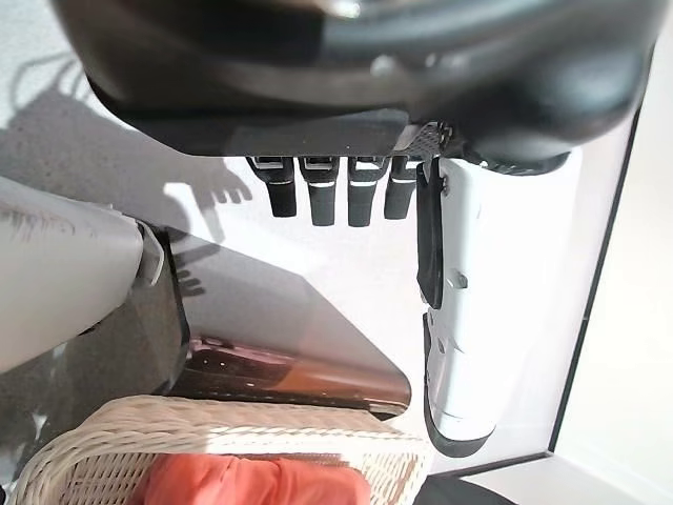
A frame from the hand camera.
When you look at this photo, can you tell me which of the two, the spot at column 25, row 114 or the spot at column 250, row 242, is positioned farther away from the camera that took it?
The spot at column 250, row 242.
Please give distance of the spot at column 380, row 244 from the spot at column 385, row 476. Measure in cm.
Around 61.8 cm.
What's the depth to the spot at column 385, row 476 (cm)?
Around 39.2 cm.
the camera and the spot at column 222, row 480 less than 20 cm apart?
No.
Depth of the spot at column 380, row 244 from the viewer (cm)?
Around 94.7 cm.
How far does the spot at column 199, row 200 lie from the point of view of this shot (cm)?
Around 63.6 cm.
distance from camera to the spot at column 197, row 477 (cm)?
Around 25.2 cm.
